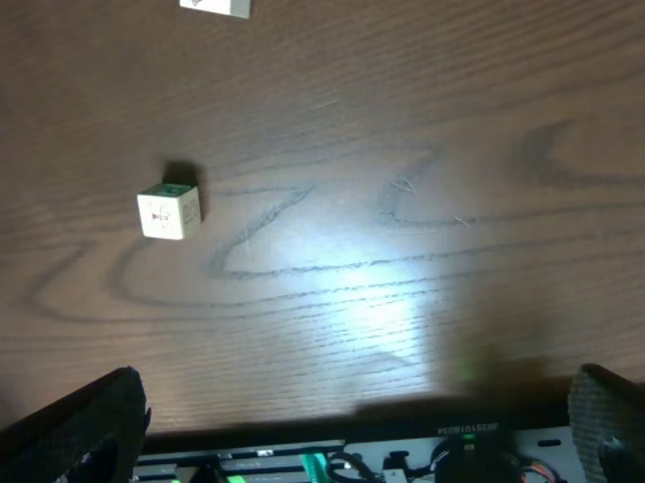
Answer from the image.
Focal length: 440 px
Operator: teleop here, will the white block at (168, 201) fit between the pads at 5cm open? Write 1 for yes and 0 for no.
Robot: 1
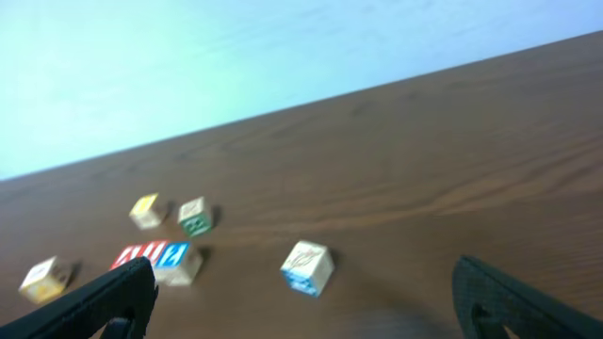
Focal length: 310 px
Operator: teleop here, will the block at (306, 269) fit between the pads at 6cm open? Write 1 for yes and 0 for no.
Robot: 1
